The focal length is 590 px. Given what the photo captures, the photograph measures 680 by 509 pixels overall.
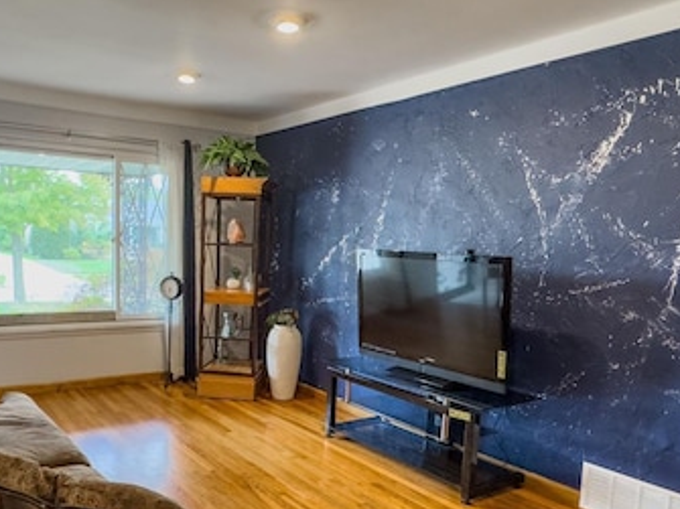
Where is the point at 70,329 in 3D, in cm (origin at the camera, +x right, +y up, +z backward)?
(-224, -63, -467)

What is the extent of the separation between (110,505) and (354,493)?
2147mm

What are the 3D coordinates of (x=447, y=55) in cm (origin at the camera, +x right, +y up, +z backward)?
(58, 109, -356)

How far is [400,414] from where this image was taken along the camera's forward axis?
4046 millimetres

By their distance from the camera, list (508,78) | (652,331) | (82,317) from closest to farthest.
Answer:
(652,331) → (508,78) → (82,317)

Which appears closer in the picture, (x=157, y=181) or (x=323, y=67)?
(x=323, y=67)

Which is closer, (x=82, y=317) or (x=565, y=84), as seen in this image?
(x=565, y=84)

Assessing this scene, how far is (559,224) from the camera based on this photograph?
319 centimetres

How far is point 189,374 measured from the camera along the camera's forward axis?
5.23 metres

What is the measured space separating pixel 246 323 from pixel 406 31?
2.89 metres

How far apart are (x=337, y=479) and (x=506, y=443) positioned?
3.23ft

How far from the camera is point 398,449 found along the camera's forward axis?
345 centimetres

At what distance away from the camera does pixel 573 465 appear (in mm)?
3047

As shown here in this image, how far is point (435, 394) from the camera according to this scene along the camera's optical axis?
3164 millimetres

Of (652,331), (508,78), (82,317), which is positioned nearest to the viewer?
(652,331)

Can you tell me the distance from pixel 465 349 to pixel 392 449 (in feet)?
2.56

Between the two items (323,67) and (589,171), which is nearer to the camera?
(589,171)

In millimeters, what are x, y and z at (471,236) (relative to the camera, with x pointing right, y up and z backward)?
(760, 88, -3622)

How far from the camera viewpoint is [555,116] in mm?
3249

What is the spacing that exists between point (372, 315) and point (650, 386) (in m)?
1.57

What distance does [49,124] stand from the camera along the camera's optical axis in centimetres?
452

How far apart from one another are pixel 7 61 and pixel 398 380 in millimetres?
3118

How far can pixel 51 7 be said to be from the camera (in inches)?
109
